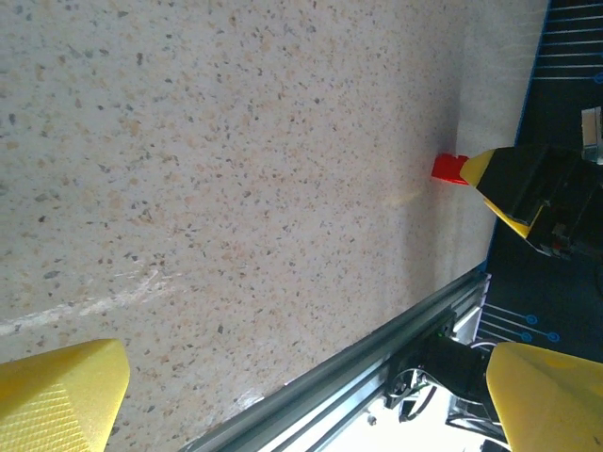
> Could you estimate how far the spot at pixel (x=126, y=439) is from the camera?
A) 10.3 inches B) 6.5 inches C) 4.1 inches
B
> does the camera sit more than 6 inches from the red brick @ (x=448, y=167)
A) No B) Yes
B
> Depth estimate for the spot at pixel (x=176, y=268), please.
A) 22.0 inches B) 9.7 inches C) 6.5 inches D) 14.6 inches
C
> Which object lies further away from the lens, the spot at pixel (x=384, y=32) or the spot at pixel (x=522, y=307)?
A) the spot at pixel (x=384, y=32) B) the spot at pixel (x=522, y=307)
B
